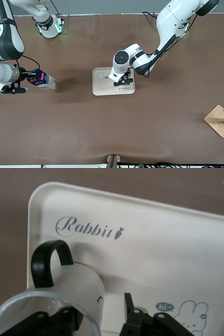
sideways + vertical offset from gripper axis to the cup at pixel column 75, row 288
23 millimeters left / 34 millimeters up

